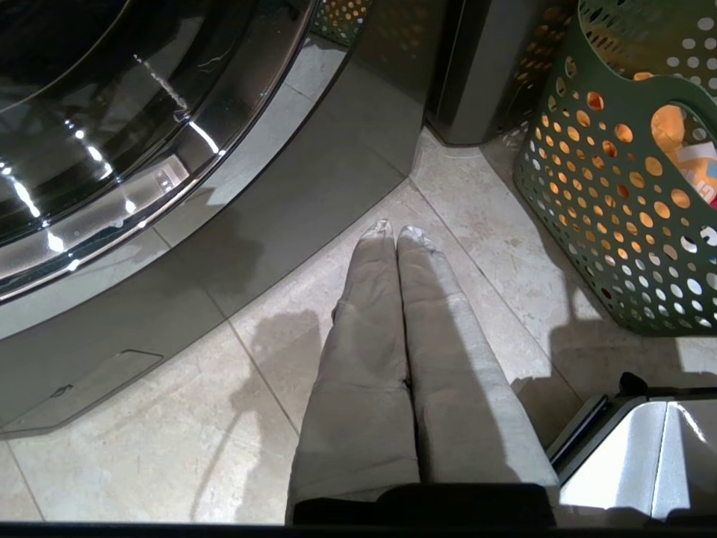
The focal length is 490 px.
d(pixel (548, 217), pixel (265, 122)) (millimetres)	462
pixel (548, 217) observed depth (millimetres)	670
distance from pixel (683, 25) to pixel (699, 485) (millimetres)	525
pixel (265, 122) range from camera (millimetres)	346
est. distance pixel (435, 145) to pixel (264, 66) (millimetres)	487
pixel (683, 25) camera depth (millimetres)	595
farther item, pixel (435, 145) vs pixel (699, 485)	pixel (435, 145)
